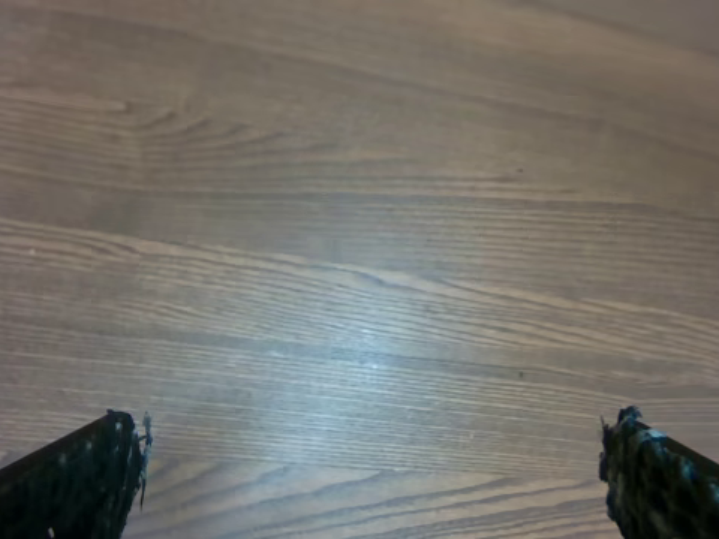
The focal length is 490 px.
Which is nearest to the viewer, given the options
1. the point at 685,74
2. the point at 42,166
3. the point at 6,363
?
the point at 6,363

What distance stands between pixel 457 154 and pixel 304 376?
0.265 meters

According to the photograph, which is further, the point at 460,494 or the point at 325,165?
the point at 325,165

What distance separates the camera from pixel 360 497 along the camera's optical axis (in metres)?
0.363

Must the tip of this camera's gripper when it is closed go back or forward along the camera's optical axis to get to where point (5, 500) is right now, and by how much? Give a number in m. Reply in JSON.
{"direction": "back", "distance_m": 0.030}

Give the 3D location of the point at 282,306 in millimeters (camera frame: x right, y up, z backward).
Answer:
(-62, -30, -398)

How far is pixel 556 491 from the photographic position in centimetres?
39.5

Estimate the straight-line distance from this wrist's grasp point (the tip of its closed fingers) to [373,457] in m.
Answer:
0.301

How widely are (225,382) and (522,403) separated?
0.247 meters

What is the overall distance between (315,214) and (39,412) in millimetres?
249

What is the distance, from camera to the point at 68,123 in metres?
0.411

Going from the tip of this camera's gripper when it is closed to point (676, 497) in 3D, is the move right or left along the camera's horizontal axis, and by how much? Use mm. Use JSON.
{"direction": "right", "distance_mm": 47}

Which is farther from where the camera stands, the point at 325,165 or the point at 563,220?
the point at 563,220

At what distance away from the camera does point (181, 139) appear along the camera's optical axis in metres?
0.428

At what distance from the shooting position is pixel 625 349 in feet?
1.487

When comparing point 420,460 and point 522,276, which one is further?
point 522,276

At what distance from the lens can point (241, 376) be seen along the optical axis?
374 mm

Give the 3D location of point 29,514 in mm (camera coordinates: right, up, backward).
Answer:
(-46, -34, -70)

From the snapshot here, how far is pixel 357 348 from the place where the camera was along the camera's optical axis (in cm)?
40.0

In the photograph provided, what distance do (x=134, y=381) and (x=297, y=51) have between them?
340 mm

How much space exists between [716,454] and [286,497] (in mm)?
397

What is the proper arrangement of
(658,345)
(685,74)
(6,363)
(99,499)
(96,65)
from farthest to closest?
(685,74) → (658,345) → (96,65) → (6,363) → (99,499)

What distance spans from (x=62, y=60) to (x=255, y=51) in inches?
6.53

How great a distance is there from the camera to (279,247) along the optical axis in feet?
1.360

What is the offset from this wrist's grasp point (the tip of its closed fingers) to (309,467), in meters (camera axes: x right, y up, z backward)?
(-0.040, -0.114, -0.267)

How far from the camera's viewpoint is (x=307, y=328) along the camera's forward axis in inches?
15.61

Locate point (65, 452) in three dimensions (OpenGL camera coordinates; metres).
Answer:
(-0.046, -0.029, -0.077)
